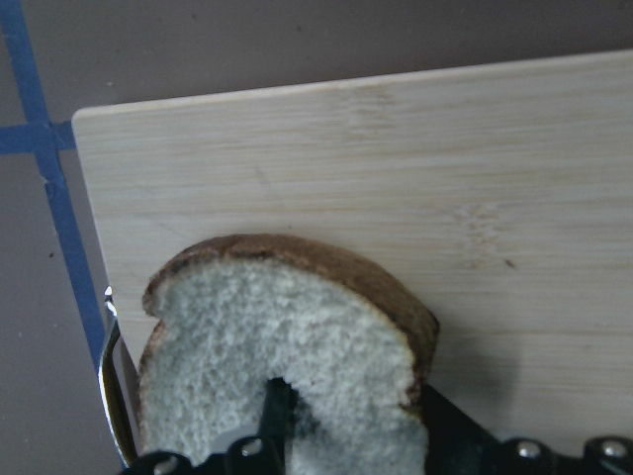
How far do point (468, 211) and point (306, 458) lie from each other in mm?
89

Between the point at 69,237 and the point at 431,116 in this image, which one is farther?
the point at 69,237

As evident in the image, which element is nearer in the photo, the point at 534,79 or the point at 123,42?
the point at 534,79

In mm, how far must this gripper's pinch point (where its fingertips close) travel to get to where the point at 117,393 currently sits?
101

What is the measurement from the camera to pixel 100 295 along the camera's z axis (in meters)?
0.182

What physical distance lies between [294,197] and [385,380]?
5.8 centimetres

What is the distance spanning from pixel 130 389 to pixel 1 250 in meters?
0.077

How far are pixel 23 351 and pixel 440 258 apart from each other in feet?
0.604

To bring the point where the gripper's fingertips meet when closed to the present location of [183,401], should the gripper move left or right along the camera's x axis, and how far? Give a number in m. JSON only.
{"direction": "left", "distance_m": 0.055}

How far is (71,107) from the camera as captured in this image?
16.0 cm

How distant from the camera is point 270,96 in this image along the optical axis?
132mm

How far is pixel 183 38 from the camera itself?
14.3cm

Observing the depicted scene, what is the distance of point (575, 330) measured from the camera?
0.435 feet

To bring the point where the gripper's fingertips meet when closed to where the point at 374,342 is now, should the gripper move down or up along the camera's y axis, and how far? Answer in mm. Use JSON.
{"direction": "up", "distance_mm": 30}

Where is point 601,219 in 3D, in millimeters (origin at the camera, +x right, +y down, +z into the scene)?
(76, -5, 123)

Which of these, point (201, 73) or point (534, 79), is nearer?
point (534, 79)

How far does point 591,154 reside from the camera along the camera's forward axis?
0.119 metres

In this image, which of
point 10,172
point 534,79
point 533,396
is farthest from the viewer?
point 10,172

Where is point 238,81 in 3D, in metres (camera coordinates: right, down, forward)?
(-0.025, -0.049, 0.143)

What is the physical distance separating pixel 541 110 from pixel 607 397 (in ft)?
0.287

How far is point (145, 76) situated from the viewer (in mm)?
150

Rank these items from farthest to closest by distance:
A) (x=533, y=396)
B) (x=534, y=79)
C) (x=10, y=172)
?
(x=10, y=172)
(x=533, y=396)
(x=534, y=79)

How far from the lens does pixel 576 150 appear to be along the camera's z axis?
0.119 m

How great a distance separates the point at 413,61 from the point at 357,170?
0.034 meters

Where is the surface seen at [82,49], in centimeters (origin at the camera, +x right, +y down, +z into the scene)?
(-7.8, -6.2, 15.2)

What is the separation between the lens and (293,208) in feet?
0.457

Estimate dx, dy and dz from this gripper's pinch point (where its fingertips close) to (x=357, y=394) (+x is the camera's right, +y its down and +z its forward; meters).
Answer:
(-0.001, -0.014, -0.031)
